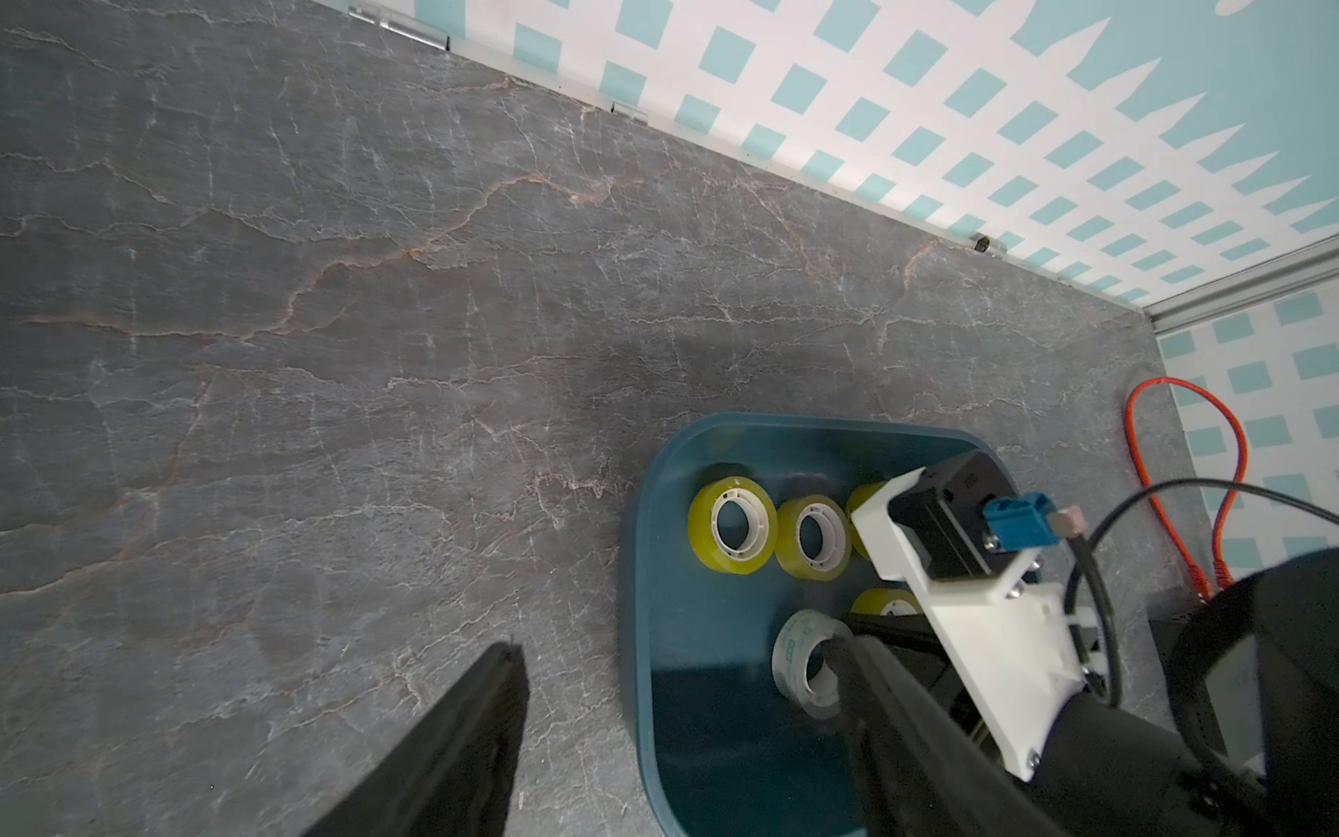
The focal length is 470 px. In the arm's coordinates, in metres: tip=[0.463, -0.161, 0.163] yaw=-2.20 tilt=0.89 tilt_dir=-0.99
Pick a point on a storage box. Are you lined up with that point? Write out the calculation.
Storage box: pixel (643, 615)
Spot straight below the gripper: (550, 621)
Offset right in the image ≈ 0.024 m
Offset up in the image ≈ 0.005 m
Image right, in the arm's axes = (cos(yaw), sin(yaw)) = (cos(-2.20), sin(-2.20)) = (-0.589, -0.808)
Image up, in the arm's axes = (-sin(yaw), cos(yaw)) = (0.808, -0.589)
Move = offset right × image right + offset up × image up = 0.024 × (-0.589, -0.808) + 0.005 × (0.808, -0.589) = (-0.010, -0.022) m
Goal = tip + move = (0.463, -0.161) + (-0.010, -0.022) = (0.453, -0.183) m
Distance to move = √((-0.010)² + (-0.022)²) = 0.024 m
Lined up (within 0.02 m)? 0.024 ≥ 0.02, so no
